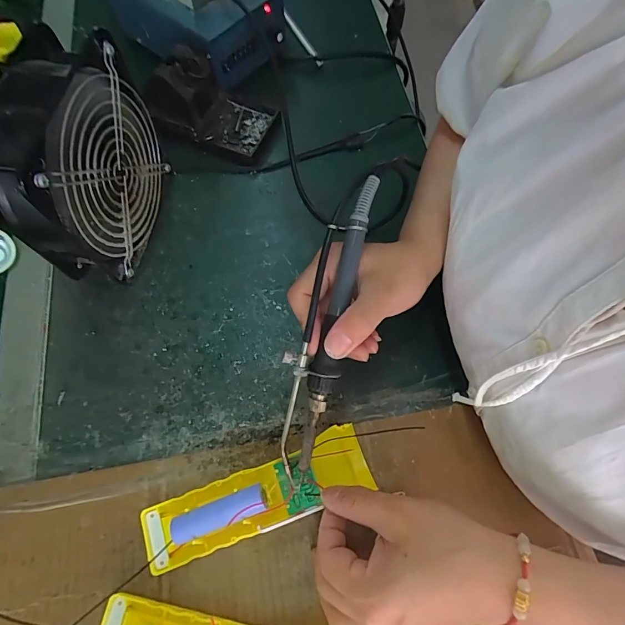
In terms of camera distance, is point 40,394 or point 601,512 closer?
point 601,512

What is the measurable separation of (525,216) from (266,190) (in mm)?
251

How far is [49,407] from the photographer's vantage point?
30.6cm

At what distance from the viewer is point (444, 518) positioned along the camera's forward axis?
8.50 inches

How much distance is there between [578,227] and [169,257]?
312 mm

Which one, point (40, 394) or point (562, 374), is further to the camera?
point (40, 394)

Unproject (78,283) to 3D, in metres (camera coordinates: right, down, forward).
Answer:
(-0.205, -0.025, 0.339)

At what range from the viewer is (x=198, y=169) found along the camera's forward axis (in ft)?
1.280

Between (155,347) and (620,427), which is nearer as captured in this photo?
(620,427)

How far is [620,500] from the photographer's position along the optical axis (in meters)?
0.197

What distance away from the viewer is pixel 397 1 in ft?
2.730

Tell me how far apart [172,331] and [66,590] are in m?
0.191

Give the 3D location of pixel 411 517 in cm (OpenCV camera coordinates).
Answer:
(5.5, 11.5, 21.8)

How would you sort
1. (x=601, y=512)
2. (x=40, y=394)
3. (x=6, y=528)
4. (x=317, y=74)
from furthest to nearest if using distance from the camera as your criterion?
(x=317, y=74)
(x=40, y=394)
(x=6, y=528)
(x=601, y=512)

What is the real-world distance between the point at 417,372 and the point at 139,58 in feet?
1.369

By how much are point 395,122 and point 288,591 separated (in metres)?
0.435

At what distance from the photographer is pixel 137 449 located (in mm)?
300

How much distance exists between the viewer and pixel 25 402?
30.5 cm

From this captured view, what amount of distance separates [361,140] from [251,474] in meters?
0.342

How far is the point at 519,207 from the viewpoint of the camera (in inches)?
8.70

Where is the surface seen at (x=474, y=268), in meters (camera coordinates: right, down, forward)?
(0.104, -0.028, 0.249)

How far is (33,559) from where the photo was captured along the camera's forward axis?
0.861ft

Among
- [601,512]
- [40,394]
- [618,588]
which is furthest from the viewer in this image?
[40,394]
